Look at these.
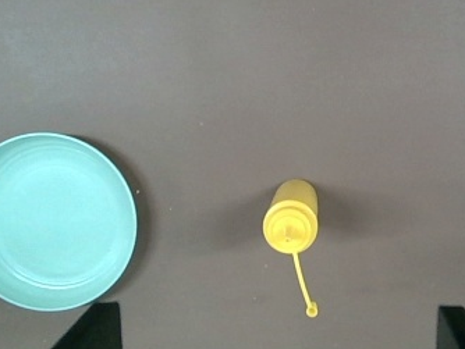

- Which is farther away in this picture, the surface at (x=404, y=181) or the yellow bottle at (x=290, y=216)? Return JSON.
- {"estimate": "surface at (x=404, y=181)"}
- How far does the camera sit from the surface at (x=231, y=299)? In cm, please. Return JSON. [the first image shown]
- {"estimate_cm": 64.2}
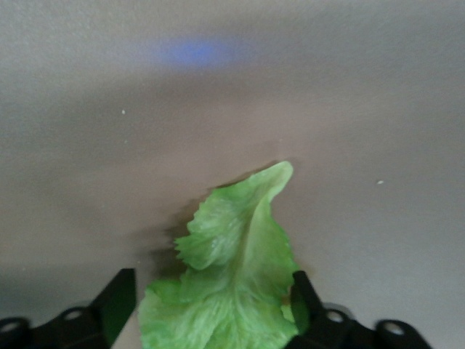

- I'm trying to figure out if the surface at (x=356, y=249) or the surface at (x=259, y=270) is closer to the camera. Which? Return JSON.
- {"estimate": "surface at (x=259, y=270)"}
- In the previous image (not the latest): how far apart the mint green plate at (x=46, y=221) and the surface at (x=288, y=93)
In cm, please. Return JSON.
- {"estimate_cm": 30.9}
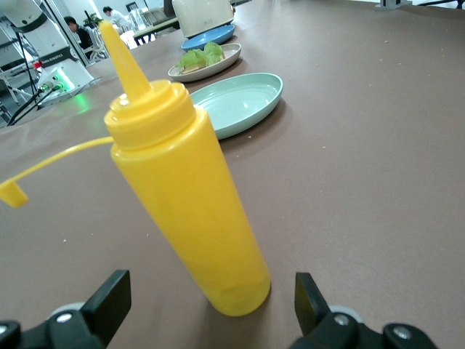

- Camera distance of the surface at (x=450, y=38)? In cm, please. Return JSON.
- {"estimate_cm": 42.4}
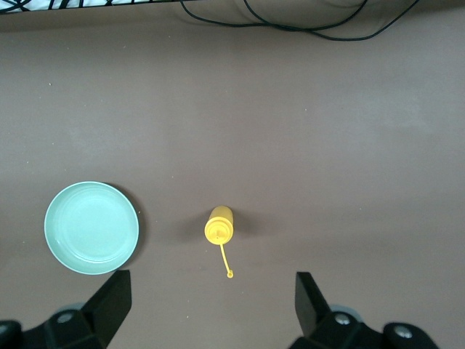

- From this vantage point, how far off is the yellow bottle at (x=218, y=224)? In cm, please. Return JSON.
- {"estimate_cm": 46.0}
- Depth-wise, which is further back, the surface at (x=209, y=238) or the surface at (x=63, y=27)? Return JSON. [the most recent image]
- {"estimate": "surface at (x=63, y=27)"}
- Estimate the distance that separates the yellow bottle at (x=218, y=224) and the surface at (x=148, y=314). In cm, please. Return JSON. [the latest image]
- {"estimate_cm": 32.7}
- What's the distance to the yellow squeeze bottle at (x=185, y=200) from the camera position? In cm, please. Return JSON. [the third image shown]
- {"estimate_cm": 12.7}
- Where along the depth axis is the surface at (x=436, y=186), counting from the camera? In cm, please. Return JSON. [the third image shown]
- {"estimate_cm": 22.0}
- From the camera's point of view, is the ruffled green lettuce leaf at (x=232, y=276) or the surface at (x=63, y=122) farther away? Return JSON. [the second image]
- {"estimate": "ruffled green lettuce leaf at (x=232, y=276)"}
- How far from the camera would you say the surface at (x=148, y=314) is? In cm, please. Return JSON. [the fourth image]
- {"estimate_cm": 62.2}
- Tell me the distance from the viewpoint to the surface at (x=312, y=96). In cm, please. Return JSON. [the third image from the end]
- {"estimate_cm": 12.5}
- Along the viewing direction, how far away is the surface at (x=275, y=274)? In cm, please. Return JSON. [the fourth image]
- {"estimate_cm": 61.6}
